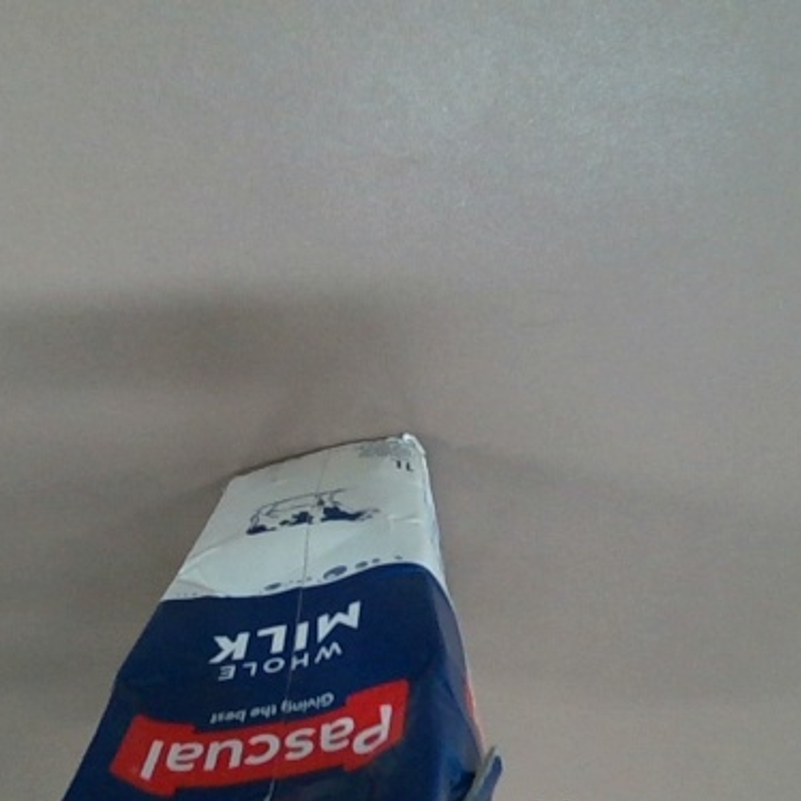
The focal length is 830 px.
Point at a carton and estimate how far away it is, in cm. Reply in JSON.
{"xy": [298, 774], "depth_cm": 14.1}
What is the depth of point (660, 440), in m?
0.305
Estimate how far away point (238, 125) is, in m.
0.270
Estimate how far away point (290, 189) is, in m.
0.277
